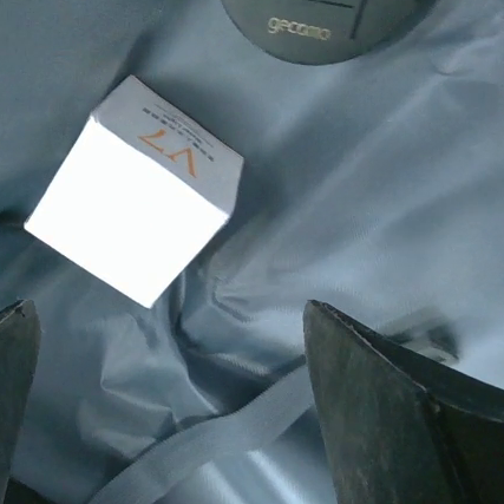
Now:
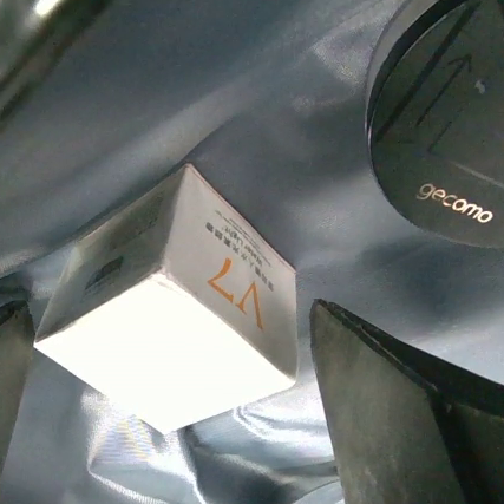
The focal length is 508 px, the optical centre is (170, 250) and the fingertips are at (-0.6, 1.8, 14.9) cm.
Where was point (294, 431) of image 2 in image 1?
[264, 311]
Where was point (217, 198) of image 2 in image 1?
[157, 98]
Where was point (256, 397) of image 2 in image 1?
[203, 244]
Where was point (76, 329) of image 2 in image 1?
[49, 195]
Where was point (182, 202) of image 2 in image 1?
[118, 90]
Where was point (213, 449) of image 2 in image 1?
[203, 349]
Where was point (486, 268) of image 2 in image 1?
[360, 87]
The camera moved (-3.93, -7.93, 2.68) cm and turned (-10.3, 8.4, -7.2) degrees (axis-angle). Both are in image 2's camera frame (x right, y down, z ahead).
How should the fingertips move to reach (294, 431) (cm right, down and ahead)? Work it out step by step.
Same point in image 1: (264, 311)
Lens distortion: small
Corrected for the turn = (264, 311) rotated by (10.3, -8.4, 7.2) degrees = (186, 226)
Parallax in y = 226 − 431 = -205 px
Pixels from centre = 226 − 250 = -24 px
Depth = (focal length × move down − pixels from centre × move ahead) / parallax = (508 × (-7.93) − (-24) × 2.68) / (-205) = (-4028.44 − (-64.32)) / (-205) = -3964.12 / (-205) = 19.3 cm
Right of the camera = (x − centre x) × depth / focal length = (294 − 170) × 19.3 / 508 = 4.7 cm
Down from the camera = (y − centre y) × depth / focal length = (431 − 250) × 19.3 / 508 = 6.9 cm
From the fingertips = (right, down, depth) − fingertips = (4.7, 6.9, 19.3) − (-0.6, 1.8, 14.9) = (5.3, 5.1, 4.4) cm
Between the fingers? no
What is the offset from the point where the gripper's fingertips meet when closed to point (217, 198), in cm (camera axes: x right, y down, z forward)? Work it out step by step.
Same point in image 1: (157, 98)
Lens distortion: small
Corrected for the turn = (157, 98) rotated by (10.3, -8.4, 7.2) degrees = (105, -16)
Parallax in y = -16 − 198 = -214 px
Pixels from centre = -16 − 250 = -266 px
Depth = (focal length × move down − pixels from centre × move ahead) / parallax = (508 × (-7.93) − (-266) × 2.68) / (-214) = (-4028.44 − (-712.88)) / (-214) = -3315.56 / (-214) = 15.5 cm
Right of the camera = (x − centre x) × depth / focal length = (217 − 170) × 15.5 / 508 = 1.4 cm
Down from the camera = (y − centre y) × depth / focal length = (198 − 250) × 15.5 / 508 = -1.6 cm
From the fingertips = (right, down, depth) − fingertips = (1.4, -1.6, 15.5) − (-0.6, 1.8, 14.9) = (2.0, -3.4, 0.6) cm
Between the fingers? no
